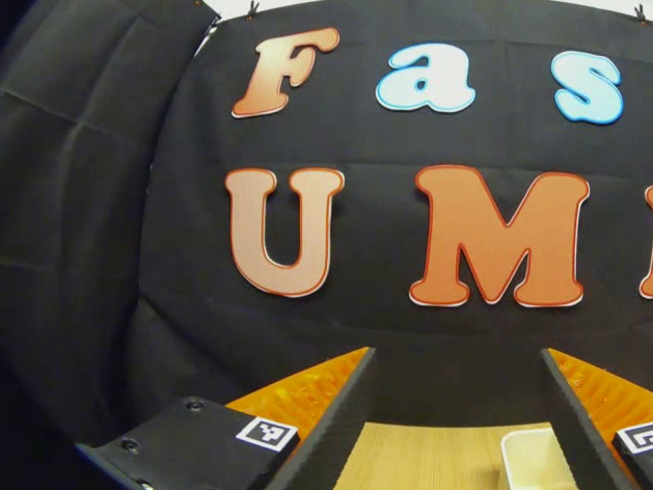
Query: Answer this for the image: the spot at <509, 35> closer to the camera than the spot at <265, 50>? (yes/no)
Result: Yes
Query: From the camera, how far is the spot at <619, 356>? Report lengths in millimetres.
Result: 480 millimeters
Query: How far off is the spot at <444, 366> from whoever took this picture? Report lengths in millimetres.
Result: 625 millimeters
Query: whats closer to the camera the spot at <275, 113> or the spot at <631, 333>
Result: The spot at <631, 333>
Query: The spot at <471, 297> — depth? Report lengths in millimetres.
Result: 598 millimeters
